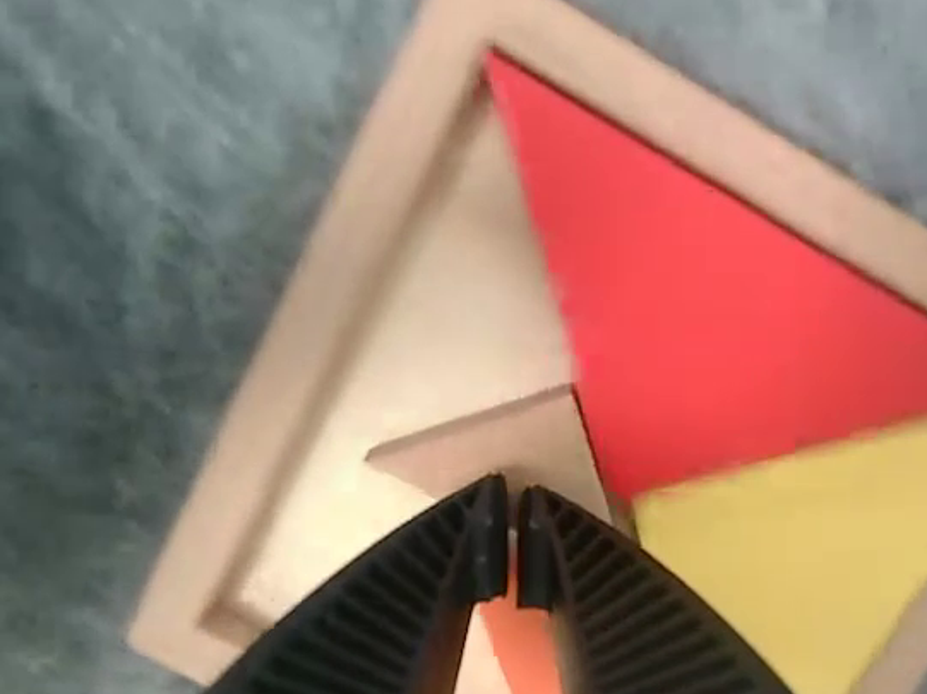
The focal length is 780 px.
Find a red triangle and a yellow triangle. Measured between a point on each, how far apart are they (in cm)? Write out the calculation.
Red triangle: pixel (732, 347), depth ≈ 11.9 cm
Yellow triangle: pixel (809, 545), depth ≈ 12.5 cm
Gap across the image ≈ 3.4 cm
Depth gap = 12.5 − 11.9 = 0.6 cm
Distance = √(gap across the image² + depth gap²) = √(3.4² + 0.6²) = 3.5 cm
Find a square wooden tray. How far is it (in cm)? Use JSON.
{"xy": [355, 357], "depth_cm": 12.3}
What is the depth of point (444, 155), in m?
0.116
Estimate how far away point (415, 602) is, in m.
0.097
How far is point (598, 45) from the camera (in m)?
0.110
